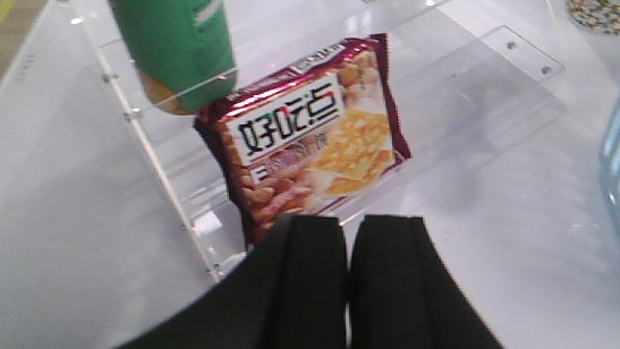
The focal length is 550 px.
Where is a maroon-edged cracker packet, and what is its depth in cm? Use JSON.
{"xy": [303, 139], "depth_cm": 37.7}
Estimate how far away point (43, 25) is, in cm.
60.7
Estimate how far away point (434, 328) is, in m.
0.080
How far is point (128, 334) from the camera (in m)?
0.383
